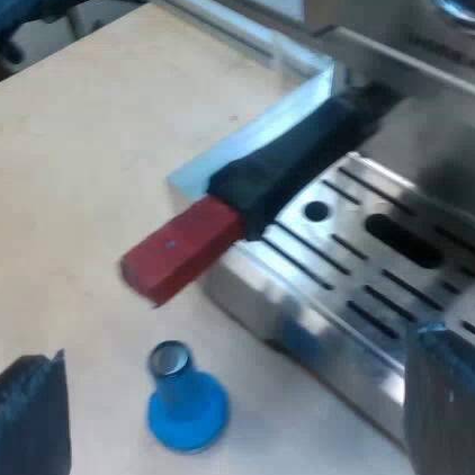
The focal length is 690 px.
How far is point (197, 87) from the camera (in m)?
0.653
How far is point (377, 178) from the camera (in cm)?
46.4
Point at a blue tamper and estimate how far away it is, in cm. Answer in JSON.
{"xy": [189, 402], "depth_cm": 39.5}
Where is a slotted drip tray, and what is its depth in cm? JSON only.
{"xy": [361, 261], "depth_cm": 42.1}
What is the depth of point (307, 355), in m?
0.414
